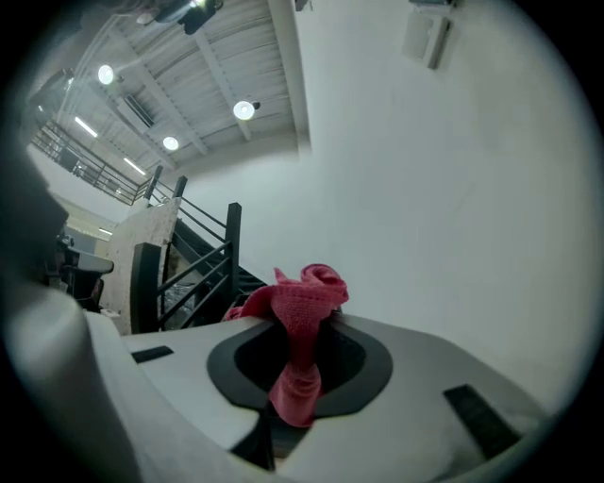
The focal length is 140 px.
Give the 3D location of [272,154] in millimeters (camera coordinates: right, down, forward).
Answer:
(-890, -2481, 3788)

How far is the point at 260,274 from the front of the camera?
286.0 centimetres

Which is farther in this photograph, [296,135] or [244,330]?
[296,135]

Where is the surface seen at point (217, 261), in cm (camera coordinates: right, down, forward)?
(-123.9, 34.2, 188.2)

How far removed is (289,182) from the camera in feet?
11.166

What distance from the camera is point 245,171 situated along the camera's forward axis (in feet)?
12.045

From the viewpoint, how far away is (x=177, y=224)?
91.22 inches

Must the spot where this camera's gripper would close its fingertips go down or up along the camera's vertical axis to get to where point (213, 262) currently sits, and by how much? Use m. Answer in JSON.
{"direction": "down", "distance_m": 0.307}

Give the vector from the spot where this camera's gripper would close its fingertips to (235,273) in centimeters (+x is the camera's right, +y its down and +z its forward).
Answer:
(-87.6, 40.5, 163.9)

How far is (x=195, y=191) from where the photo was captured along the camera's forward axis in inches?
142.87

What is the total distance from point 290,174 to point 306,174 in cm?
41.9

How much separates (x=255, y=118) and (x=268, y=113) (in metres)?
0.455

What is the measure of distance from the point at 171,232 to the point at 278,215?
2.331 meters

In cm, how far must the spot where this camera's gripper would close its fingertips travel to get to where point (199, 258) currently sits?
246.7

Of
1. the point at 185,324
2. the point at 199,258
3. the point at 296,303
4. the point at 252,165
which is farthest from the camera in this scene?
the point at 252,165

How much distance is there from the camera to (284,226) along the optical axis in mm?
3073

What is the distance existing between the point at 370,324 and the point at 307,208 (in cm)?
315.0

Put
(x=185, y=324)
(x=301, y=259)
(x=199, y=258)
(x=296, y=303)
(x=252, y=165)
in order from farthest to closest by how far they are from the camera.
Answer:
(x=252, y=165), (x=301, y=259), (x=199, y=258), (x=185, y=324), (x=296, y=303)

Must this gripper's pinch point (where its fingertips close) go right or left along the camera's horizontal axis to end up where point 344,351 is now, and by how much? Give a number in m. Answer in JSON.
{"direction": "right", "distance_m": 0.031}

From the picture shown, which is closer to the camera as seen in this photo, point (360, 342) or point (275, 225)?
point (360, 342)

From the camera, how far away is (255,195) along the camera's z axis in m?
3.399

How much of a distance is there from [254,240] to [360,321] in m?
3.218

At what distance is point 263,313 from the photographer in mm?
90

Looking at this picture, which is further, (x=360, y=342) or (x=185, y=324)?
(x=185, y=324)

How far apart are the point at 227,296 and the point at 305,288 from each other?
190.4 cm

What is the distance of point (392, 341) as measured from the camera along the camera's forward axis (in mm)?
55

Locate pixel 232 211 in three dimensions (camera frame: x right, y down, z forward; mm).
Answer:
(-1016, -388, 1929)
